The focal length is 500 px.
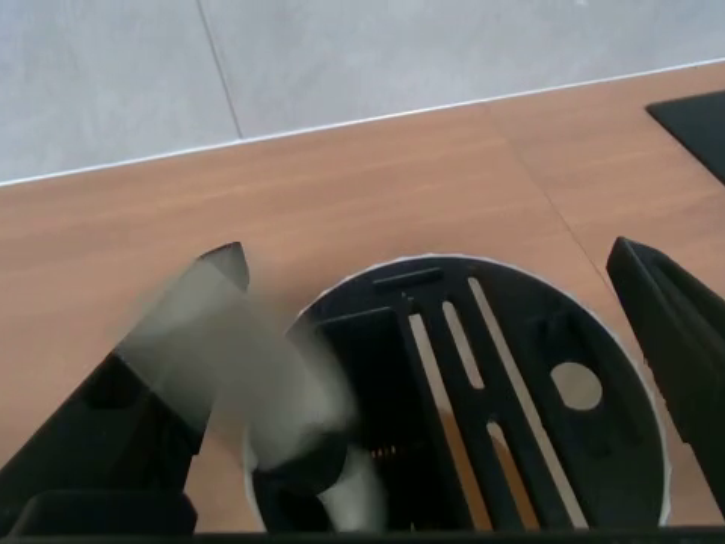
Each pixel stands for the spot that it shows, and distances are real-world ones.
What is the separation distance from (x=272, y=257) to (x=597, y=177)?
1.218 ft

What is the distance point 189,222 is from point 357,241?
174mm

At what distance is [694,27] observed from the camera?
2.083ft

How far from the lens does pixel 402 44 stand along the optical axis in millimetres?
570

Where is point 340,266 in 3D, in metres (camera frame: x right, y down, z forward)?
(-0.021, -0.005, 0.458)

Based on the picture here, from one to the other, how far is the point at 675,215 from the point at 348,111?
395 millimetres

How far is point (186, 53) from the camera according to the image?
20.97 inches

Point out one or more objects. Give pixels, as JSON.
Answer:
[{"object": "holder", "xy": [600, 327]}]

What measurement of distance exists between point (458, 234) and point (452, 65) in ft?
0.819

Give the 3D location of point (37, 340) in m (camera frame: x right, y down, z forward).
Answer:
(-0.272, 0.058, 0.420)

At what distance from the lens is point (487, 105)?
649 millimetres

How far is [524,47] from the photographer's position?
23.84 inches

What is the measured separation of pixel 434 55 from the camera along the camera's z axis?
58.8 centimetres

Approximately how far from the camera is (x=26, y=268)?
18.77 inches

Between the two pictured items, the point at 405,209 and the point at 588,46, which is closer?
the point at 405,209

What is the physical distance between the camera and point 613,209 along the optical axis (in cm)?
50.5

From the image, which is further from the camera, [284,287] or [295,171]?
[295,171]
